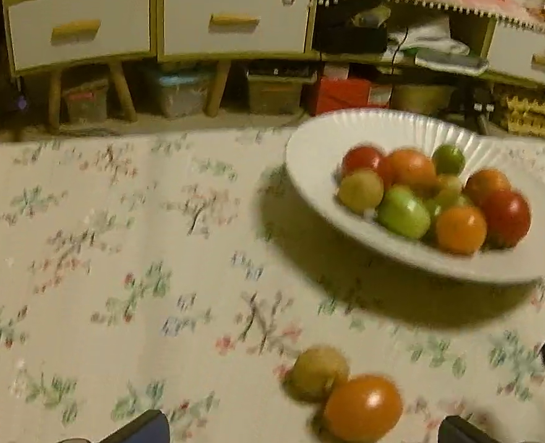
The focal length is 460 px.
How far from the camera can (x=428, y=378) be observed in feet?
0.71

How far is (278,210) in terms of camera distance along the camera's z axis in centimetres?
32.3

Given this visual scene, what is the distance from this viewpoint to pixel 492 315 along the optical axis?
0.832 ft

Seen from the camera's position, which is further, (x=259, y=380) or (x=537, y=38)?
(x=537, y=38)

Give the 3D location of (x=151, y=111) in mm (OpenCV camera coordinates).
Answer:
(-339, -321, 1254)

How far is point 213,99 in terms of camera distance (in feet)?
4.05

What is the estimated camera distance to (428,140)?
37.9 centimetres

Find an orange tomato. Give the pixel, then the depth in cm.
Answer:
(362,408), 17.8 cm

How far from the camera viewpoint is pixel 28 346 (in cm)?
21.6

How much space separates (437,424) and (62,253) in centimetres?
24.2

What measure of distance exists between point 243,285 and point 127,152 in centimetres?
18.7

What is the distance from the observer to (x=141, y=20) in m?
1.04

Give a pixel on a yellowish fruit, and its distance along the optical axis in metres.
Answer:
(318, 372), 0.197 metres

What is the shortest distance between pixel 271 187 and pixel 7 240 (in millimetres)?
196

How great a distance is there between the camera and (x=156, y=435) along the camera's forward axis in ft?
0.40

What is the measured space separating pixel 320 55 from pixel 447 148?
92.9 cm

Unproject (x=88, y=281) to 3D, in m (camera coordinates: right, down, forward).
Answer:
(-0.109, 0.032, 0.256)

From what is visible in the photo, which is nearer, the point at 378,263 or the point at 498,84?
the point at 378,263

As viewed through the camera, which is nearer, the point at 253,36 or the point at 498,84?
the point at 253,36
